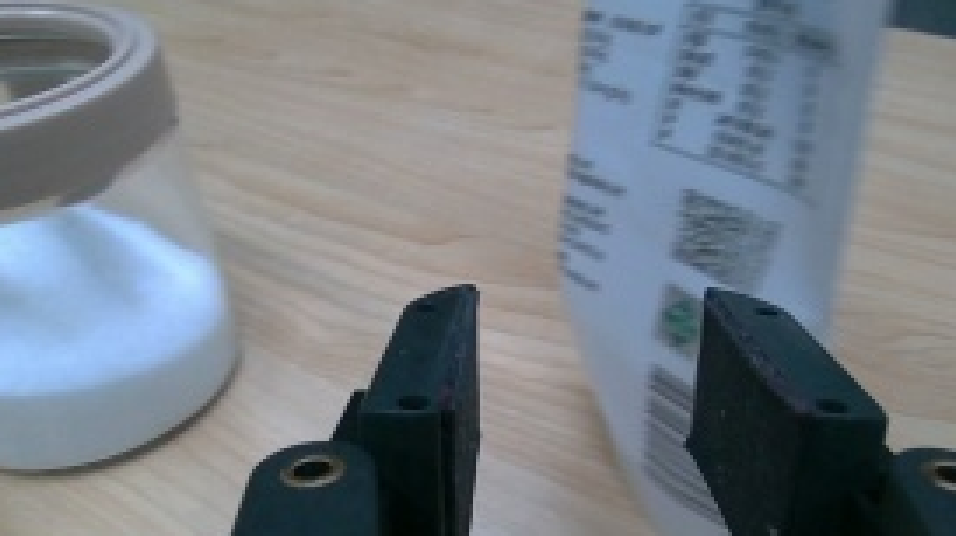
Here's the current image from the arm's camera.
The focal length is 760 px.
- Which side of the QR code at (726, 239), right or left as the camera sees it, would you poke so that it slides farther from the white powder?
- Left.
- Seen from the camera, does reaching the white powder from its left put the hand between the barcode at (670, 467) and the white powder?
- No.
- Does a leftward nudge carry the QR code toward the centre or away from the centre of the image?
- Toward the centre.
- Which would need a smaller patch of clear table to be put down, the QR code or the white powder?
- The QR code.
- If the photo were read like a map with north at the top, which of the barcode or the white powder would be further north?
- The white powder.
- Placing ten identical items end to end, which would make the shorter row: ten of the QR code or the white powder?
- The QR code.
